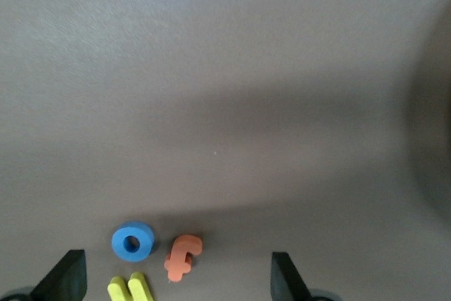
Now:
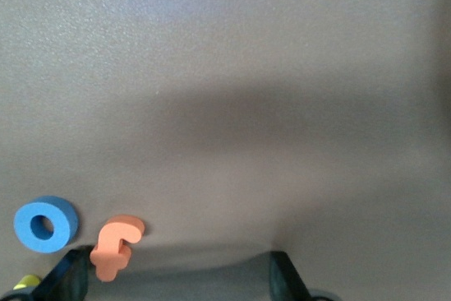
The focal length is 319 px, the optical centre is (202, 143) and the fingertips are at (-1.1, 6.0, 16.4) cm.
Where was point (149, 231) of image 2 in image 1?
[205, 246]
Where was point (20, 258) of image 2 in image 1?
[110, 264]
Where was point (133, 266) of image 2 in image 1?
[194, 270]
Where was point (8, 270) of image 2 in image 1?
[101, 272]
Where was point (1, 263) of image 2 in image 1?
[95, 267]
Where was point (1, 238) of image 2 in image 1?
[96, 250]
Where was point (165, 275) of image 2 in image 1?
[214, 276]
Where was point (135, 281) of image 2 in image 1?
[194, 281]
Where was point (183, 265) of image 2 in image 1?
[226, 267]
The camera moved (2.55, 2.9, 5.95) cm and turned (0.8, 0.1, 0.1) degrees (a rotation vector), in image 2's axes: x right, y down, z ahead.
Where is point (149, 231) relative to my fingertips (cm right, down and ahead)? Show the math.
Match in image 1: (205, 246)
Lens distortion: small
Without the rotation = (205, 246) rotated by (-0.8, -0.1, -0.1) degrees = (205, 251)
Parallax in x = 205 - 149 = 56 px
Pixels from centre = 205 - 202 = 3 px
Depth = (focal length × move right - pixels from centre × move ahead) / parallax = (319 × 2.55 - 3 × 5.95) / 56 = (813.45 - 17.85) / 56 = 795.6 / 56 = 14.2 cm
Right of the camera = (x - centre x) × depth / focal length = (149 - 202) × 14.2 / 319 = -2.4 cm
Down from the camera = (y - centre y) × depth / focal length = (231 - 143) × 14.2 / 319 = 3.9 cm
From the fingertips = (right, down, depth) - fingertips = (-2.4, 3.9, 14.2) - (-1.1, 6.0, 16.4) = (-1.3, -2.1, -2.2) cm
Is that point where the fingertips would close? no
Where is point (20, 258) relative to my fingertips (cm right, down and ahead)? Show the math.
Match in image 1: (110, 264)
Lens distortion: small
Without the rotation = (110, 264) rotated by (-0.8, -0.1, -0.1) degrees = (109, 269)
Parallax in x = 109 - 20 = 89 px
Pixels from centre = 109 - 202 = -93 px
Depth = (focal length × move right - pixels from centre × move ahead) / parallax = (319 × 2.55 - (-93) × 5.95) / 89 = (813.45 - (-553.35)) / 89 = 1366.8 / 89 = 15.4 cm
Right of the camera = (x - centre x) × depth / focal length = (20 - 202) × 15.4 / 319 = -8.8 cm
Down from the camera = (y - centre y) × depth / focal length = (258 - 143) × 15.4 / 319 = 5.6 cm
From the fingertips = (right, down, depth) - fingertips = (-8.8, 5.6, 15.4) - (-1.1, 6.0, 16.4) = (-7.7, -0.4, -1.0) cm
Is that point where the fingertips would close? no
